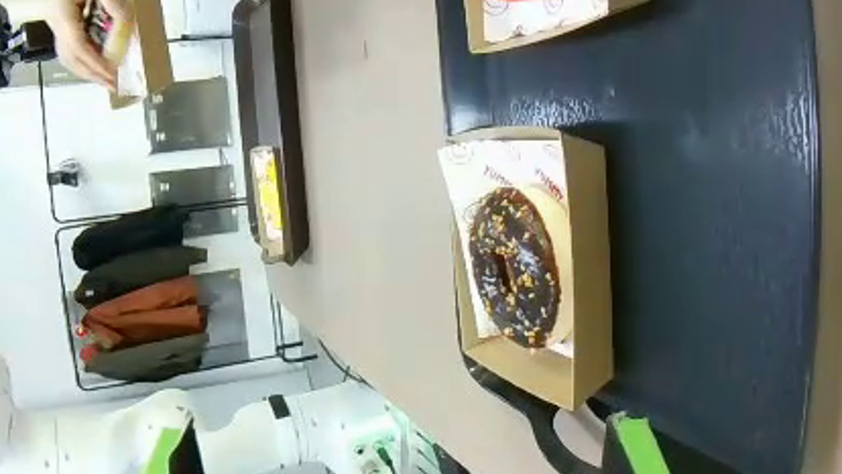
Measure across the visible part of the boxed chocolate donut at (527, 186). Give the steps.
Actual size ≈ 15.0 cm
Opposite edges: (521, 129), (532, 393)
Apparent size = √((532 - 521)² + (393 - 129)²) = 264 px
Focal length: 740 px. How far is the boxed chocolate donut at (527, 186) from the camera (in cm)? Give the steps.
Distance from the camera = focal length × actual size / apparent size = 740 × 15.0 / 264 = 42.0 cm
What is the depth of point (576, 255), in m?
0.36
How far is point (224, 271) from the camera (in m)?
4.46
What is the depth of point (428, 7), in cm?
54.7
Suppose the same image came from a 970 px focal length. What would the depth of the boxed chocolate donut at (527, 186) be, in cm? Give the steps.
Distance from the camera = focal length × actual size / apparent size = 970 × 15.0 / 264 = 55.1 cm
